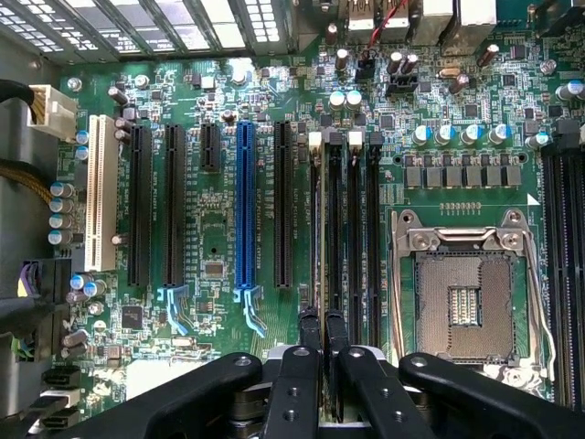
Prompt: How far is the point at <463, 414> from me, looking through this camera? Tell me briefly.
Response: 3.4 in or so.

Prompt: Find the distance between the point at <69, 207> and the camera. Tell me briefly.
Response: Its depth is about 8.1 in.

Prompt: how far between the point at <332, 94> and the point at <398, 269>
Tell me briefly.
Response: Looks like 3.9 in.

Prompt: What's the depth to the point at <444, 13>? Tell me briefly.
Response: Its depth is about 6.8 in.

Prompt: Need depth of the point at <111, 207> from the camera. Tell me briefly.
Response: That's 7.9 in.

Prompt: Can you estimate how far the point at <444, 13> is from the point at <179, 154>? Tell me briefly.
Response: The distance is about 6.0 in.

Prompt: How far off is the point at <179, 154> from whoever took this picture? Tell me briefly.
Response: 7.9 in.

